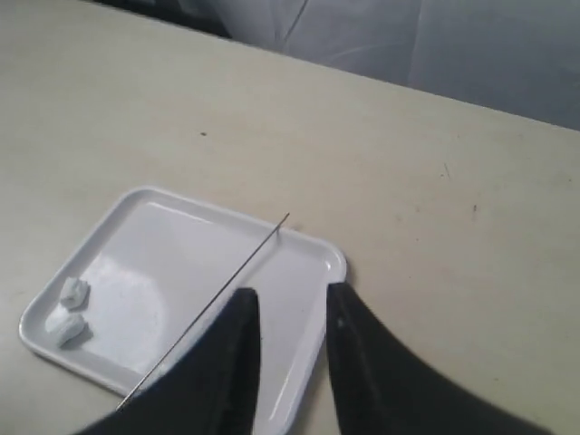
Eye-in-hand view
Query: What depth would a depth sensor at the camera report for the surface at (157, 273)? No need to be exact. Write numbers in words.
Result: seventeen inches
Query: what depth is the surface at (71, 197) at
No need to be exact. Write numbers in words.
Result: twenty inches
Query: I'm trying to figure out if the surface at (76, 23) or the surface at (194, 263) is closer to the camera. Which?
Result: the surface at (194, 263)
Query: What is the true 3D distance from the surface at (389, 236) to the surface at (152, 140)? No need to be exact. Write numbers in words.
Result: thirteen inches
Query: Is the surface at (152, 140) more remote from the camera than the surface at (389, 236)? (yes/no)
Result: yes
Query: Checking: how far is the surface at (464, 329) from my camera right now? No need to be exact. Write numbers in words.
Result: fifteen inches
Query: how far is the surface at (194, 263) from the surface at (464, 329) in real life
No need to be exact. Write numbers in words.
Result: ten inches
